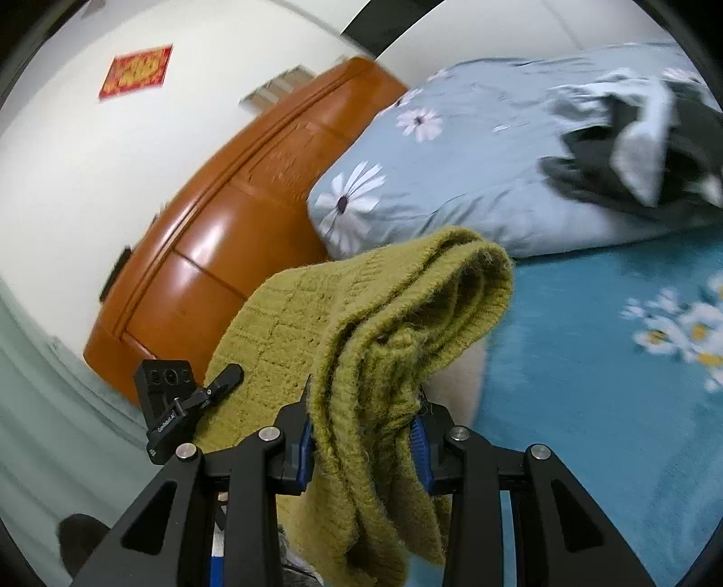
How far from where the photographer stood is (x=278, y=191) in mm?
780

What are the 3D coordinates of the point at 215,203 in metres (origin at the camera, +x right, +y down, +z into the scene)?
(-0.429, -0.314, 0.694)

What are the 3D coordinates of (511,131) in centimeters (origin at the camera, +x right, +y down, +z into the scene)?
(41.4, -49.2, 56.0)

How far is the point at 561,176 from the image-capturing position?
29.0 centimetres

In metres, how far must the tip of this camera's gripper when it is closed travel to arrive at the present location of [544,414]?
0.249

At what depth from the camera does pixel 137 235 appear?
2.315 feet

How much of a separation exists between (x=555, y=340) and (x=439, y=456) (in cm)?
30.7

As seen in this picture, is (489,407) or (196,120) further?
(196,120)

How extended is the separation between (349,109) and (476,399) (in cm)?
112.7

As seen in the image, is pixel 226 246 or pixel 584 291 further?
pixel 226 246

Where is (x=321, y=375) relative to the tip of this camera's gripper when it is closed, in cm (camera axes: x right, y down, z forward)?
(-1.4, -1.6, -4.3)

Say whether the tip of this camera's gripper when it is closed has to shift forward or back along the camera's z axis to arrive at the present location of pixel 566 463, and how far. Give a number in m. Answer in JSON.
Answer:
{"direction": "forward", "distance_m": 0.061}

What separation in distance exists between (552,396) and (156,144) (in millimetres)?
1331

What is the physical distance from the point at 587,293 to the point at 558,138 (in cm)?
41.2

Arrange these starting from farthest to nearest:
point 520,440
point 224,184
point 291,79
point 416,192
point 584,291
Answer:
point 291,79, point 224,184, point 416,192, point 584,291, point 520,440

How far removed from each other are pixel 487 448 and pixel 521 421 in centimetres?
26.2

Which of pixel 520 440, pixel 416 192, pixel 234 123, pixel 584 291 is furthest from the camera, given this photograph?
pixel 234 123

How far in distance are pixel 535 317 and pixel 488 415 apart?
148 mm

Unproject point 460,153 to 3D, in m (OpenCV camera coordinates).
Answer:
(0.230, -0.360, 0.535)

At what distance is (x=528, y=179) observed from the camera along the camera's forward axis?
0.363 meters

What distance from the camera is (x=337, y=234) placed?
2.191ft

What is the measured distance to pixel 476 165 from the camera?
468 mm

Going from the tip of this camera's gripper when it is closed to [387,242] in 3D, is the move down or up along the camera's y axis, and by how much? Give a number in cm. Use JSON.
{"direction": "up", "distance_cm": 18.1}

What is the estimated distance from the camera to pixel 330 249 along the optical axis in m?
0.724

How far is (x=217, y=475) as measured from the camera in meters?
0.061

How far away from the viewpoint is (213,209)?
0.692 metres

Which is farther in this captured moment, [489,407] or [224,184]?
[224,184]
